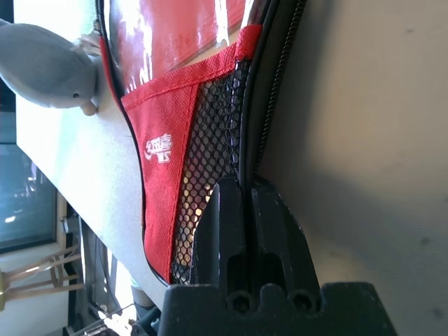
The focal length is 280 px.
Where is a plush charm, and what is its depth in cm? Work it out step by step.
Location: (44, 68)
Opposite edges: (40, 105), (54, 33)
Apparent size = √((54 − 40)² + (105 − 33)²) = 73 px
Real size ≈ 6.6 cm
Distance = focal length × real size / apparent size = 280 × 6.6 / 73 = 25.3 cm
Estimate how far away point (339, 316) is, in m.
0.055
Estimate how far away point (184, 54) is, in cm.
16.2
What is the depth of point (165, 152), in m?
0.158
